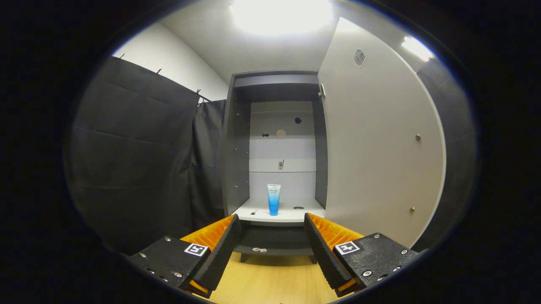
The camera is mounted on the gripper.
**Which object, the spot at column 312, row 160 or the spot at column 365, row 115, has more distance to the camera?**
spot at column 312, row 160

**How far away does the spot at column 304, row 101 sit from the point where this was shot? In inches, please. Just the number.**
27.7

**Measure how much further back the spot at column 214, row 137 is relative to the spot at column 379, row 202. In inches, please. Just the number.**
37.6

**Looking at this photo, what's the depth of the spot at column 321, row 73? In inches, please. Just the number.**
16.2

